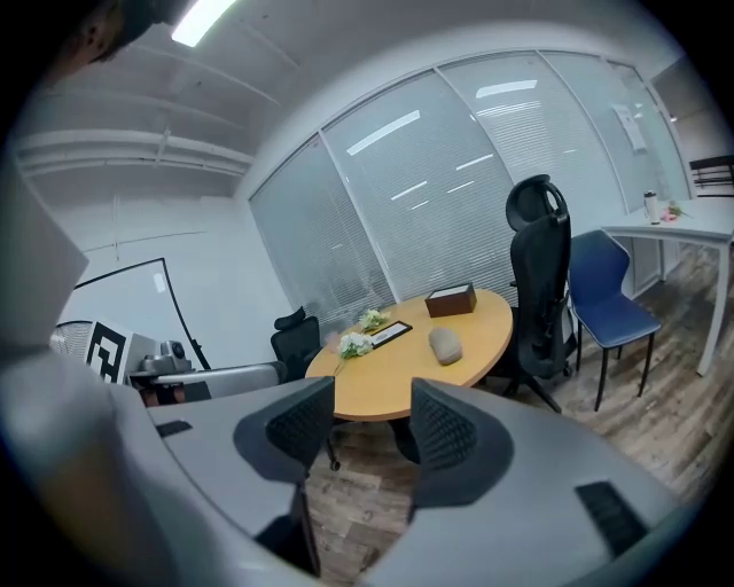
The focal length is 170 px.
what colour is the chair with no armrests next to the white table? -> dark blue
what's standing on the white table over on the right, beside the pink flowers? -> it's a white cup or bottle with a dark lid.
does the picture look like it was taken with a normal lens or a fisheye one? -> a fisheye, with dark corners
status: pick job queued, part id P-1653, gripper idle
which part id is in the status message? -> P-1653
Checking: how far is pixel (266,146) from pixel (422,297) in m? Tell me briefly. -> Around 2.17 metres, point to point.
Between the spot at (445,344) and pixel (365,361), how far is it in m? Tell me briefly. -> approx 0.33 metres
